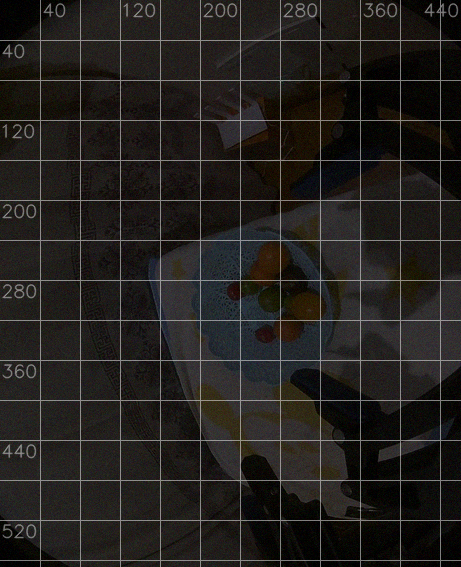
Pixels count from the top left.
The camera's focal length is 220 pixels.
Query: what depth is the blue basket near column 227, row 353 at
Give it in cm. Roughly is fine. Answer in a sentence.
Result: It's roughly 34 cm from the lens.
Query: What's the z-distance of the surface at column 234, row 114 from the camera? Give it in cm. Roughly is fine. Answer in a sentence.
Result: It's roughly 71 cm from the lens.
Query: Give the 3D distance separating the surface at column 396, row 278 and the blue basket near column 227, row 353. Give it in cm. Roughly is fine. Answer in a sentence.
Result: They're about 27 cm apart.
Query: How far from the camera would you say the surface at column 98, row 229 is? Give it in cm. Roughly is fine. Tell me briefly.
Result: 38 cm from the camera.
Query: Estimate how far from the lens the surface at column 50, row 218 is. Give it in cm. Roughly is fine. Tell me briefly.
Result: Estimated at 32 cm.
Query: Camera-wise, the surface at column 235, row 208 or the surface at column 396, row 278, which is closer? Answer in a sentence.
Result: The surface at column 396, row 278 is closer to the camera.
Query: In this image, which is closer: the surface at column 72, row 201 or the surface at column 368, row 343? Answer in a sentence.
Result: The closer one is the surface at column 368, row 343.
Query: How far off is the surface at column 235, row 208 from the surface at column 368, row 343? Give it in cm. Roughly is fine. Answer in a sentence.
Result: It's about 65 cm.
